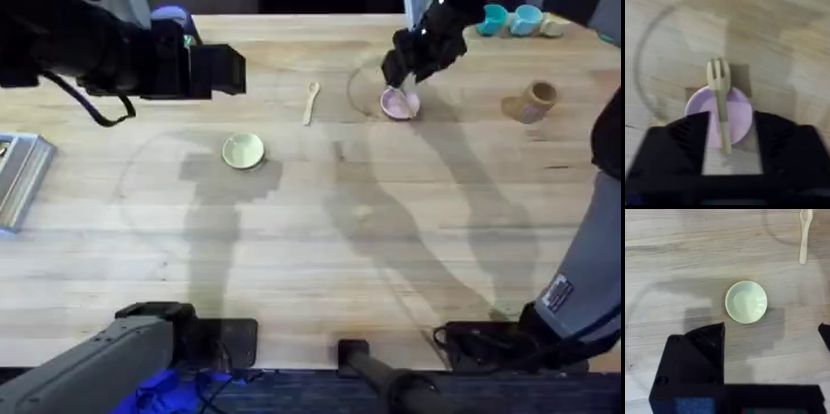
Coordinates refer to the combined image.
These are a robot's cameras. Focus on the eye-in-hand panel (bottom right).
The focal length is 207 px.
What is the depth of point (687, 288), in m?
0.38
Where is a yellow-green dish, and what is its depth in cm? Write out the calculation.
Location: (746, 302)
Opposite edges: (724, 302), (767, 302)
Apparent size = 767 - 724 = 43 px
Physical size ≈ 8.1 cm
Depth = focal length * physical size / apparent size = 207 * 8.1 / 43 = 39.0 cm
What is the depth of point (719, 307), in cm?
39.2
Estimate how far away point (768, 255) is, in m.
0.40
